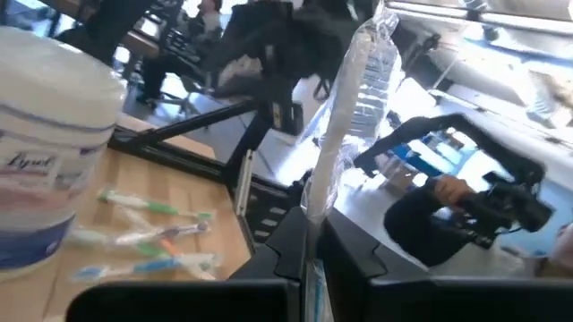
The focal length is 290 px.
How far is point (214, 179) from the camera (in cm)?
67.8
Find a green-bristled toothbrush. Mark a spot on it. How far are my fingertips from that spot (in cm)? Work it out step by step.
Where the fingertips would meet: pixel (315, 214), depth ≈ 11.0 cm
Green-bristled toothbrush: pixel (110, 196), depth ≈ 44.7 cm
Ahead = object depth - fingertip depth = 44.7 - 11.0 = 33.7 cm
Right of the fingertips ≈ -28.6 cm
Down from the fingertips ≈ 3.1 cm
Total distance = √(ahead² + right² + down²) = √(33.7² + (-28.6)² + 3.1²) = 44.3 cm
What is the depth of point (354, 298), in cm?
6.5
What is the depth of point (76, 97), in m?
0.222
